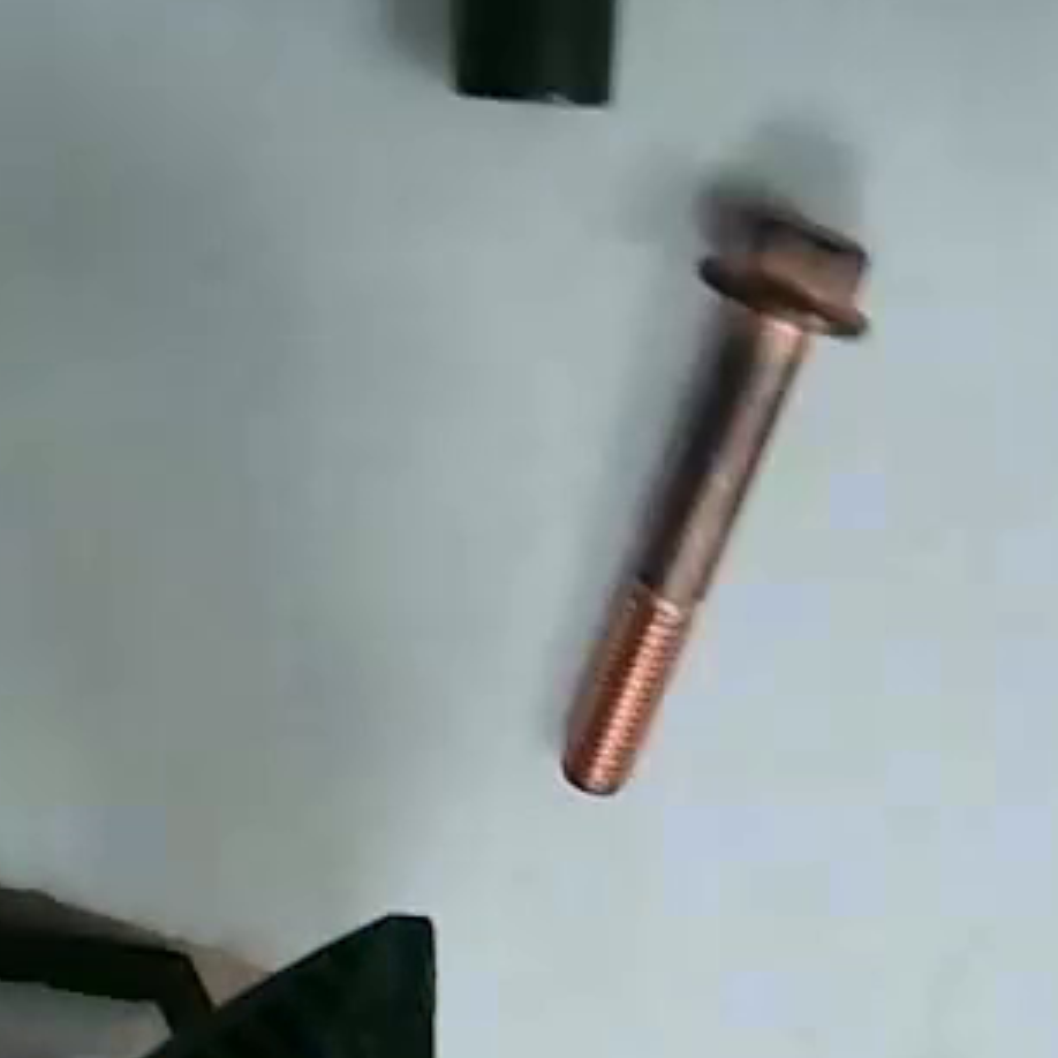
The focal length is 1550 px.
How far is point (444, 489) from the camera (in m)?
0.19
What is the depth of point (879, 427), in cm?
18.8
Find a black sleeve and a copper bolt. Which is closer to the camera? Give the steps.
Black sleeve: at (534, 5), depth ≈ 15.6 cm
Copper bolt: at (707, 509), depth ≈ 18.3 cm
Comparison: 15.6 < 18.3
Closer to the camera: black sleeve
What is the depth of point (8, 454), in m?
0.19
